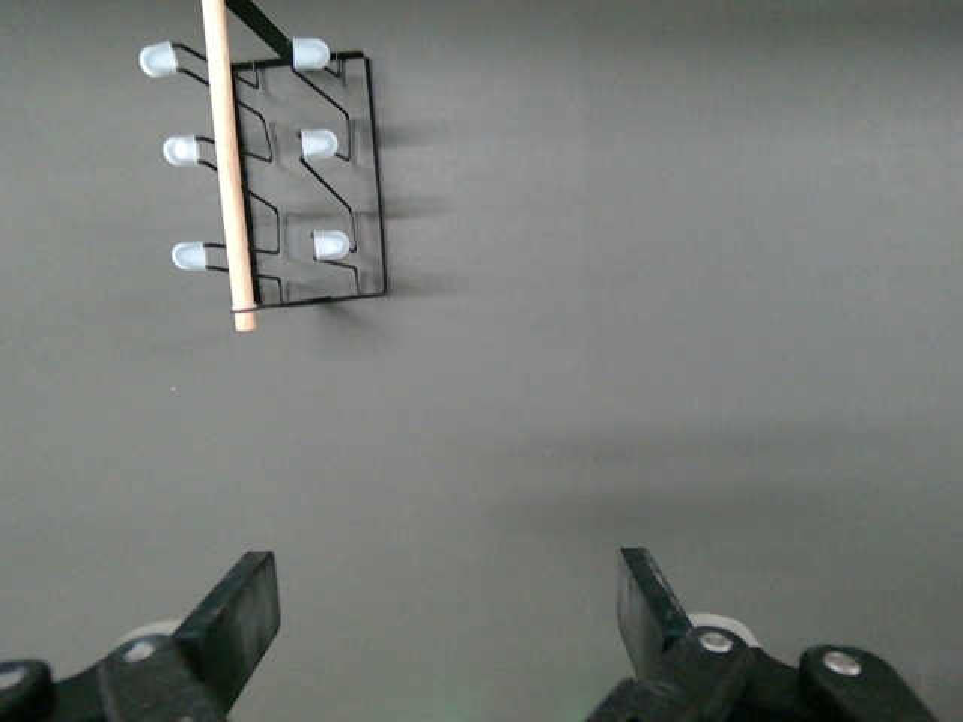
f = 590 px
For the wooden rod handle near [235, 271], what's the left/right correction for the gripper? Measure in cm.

left by 15.3

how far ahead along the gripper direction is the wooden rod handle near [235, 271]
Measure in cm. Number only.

22.4

